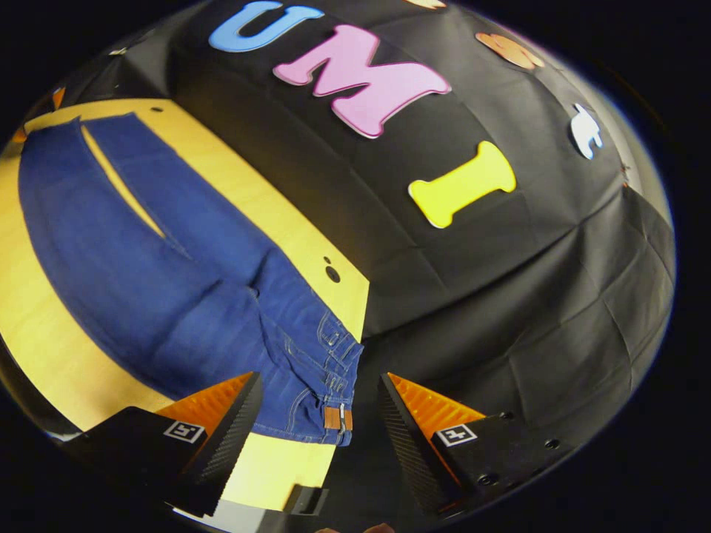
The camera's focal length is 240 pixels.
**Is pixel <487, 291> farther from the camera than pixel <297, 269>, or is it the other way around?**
pixel <487, 291>

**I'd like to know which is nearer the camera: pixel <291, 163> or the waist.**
waist

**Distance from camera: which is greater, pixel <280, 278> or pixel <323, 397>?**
pixel <280, 278>

